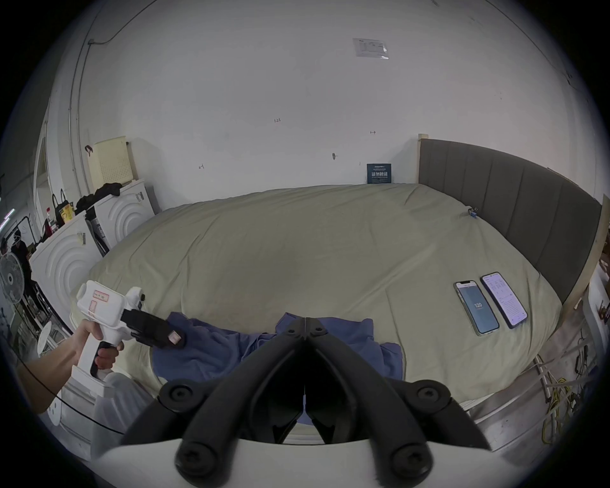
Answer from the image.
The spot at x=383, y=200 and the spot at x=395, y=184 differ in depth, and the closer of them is the spot at x=383, y=200.
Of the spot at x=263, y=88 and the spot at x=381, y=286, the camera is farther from the spot at x=263, y=88.
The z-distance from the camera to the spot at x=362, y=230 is 56 centimeters.
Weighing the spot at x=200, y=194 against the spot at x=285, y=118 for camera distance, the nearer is the spot at x=285, y=118.
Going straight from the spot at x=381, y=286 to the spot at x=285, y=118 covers 114 centimeters.
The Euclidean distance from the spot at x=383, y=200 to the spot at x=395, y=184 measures 40 centimeters.
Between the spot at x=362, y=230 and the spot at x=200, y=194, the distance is 132 centimeters.
